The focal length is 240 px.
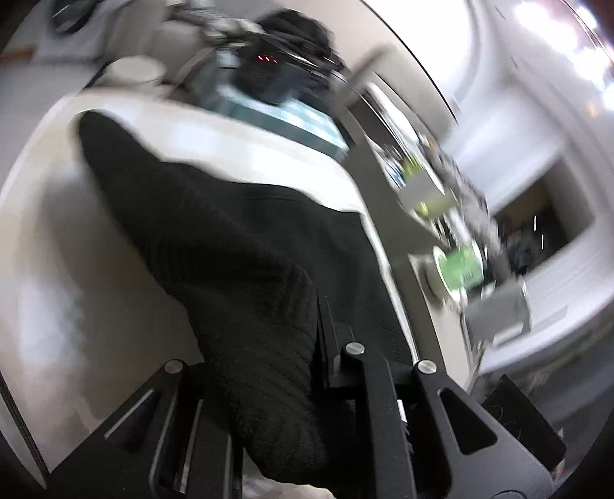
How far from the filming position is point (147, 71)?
2.691 feet

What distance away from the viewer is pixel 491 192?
2.883 meters

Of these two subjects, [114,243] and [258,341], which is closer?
[258,341]

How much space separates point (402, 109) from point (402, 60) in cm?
76.6

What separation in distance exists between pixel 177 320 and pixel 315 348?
18.4 centimetres

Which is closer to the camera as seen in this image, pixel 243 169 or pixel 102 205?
pixel 102 205

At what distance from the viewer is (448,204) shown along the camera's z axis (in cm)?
79.3

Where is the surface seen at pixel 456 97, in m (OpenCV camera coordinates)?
(2.513, -2.364, 2.691)

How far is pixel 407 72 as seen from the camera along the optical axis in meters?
2.229

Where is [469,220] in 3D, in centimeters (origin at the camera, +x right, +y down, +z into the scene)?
(183.9, -24.1, 212.2)

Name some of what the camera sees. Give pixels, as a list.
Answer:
- black ribbed knit garment (230, 238)
- white table (50, 250)

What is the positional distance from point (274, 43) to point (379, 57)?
7.231 feet

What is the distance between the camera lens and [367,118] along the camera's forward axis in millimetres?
2304

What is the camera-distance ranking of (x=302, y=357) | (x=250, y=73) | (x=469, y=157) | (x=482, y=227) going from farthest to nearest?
(x=469, y=157) → (x=482, y=227) → (x=250, y=73) → (x=302, y=357)

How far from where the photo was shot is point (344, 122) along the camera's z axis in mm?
2481

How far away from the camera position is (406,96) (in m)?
2.549

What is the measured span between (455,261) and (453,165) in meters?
2.678

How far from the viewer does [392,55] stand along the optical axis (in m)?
2.012
